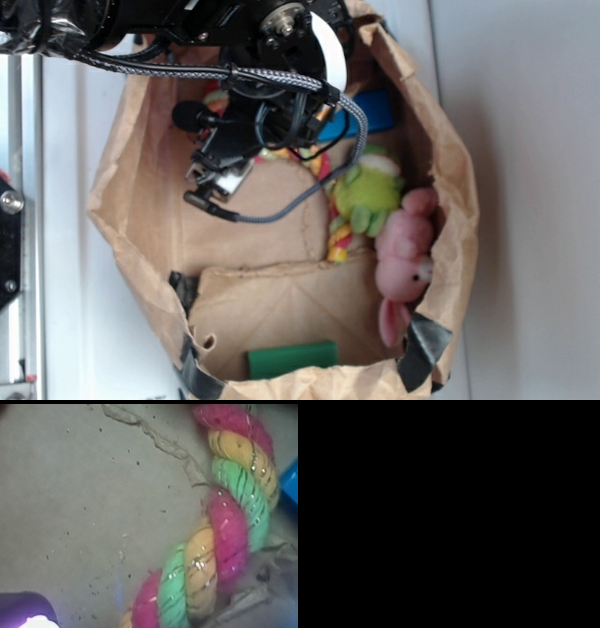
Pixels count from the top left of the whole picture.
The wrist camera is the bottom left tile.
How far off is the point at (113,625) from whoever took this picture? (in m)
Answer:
0.11 m.
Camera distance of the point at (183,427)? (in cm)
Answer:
10 cm.
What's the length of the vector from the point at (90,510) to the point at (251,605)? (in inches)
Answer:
2 in.
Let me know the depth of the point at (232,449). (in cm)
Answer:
8 cm.
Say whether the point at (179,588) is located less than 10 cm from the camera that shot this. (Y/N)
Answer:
Y.
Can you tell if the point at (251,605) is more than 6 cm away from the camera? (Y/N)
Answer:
Y.
